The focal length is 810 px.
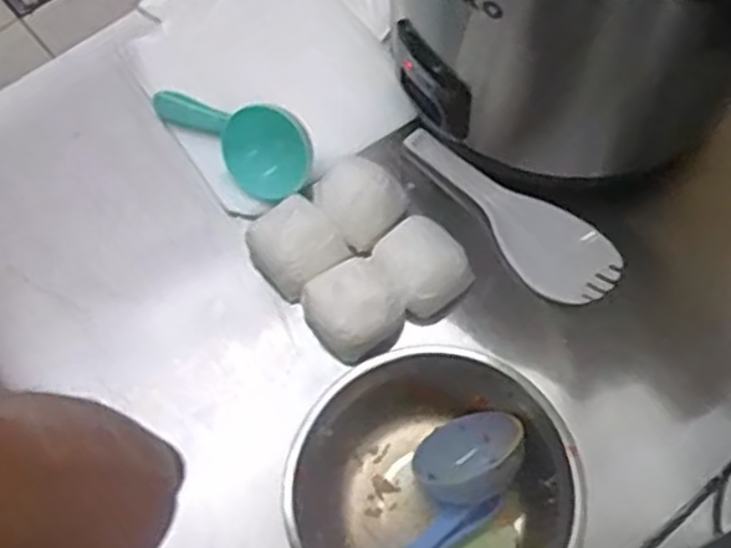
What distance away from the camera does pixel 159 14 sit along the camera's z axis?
3.185ft

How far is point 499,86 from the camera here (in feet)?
2.527

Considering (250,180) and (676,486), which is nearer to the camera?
(676,486)

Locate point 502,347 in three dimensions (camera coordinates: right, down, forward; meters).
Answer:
(0.132, 0.070, 0.779)

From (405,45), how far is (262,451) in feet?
1.349

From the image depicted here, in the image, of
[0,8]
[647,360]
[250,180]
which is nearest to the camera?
[647,360]

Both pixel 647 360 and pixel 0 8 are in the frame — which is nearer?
pixel 647 360

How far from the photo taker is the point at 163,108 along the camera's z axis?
2.866ft

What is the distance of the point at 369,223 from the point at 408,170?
0.120 meters

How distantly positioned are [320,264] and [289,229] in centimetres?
4.5

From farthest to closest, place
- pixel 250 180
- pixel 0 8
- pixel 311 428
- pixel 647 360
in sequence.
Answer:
pixel 0 8, pixel 250 180, pixel 647 360, pixel 311 428

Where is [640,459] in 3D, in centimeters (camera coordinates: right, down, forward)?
(24.8, 16.6, 72.6)

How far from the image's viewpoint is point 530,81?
756 millimetres

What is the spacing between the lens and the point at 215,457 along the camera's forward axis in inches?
29.90

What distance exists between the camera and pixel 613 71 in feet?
2.352

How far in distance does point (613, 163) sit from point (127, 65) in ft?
1.878

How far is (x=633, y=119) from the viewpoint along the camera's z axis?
74.0cm

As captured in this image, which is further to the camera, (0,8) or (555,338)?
(0,8)

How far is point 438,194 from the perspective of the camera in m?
0.866

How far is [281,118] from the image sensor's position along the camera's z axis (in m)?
0.818

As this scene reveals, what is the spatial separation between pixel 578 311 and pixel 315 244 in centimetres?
26.3

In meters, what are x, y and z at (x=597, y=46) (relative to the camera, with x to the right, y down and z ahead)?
(0.205, -0.201, 0.705)

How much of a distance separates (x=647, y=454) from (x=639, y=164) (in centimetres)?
27.2
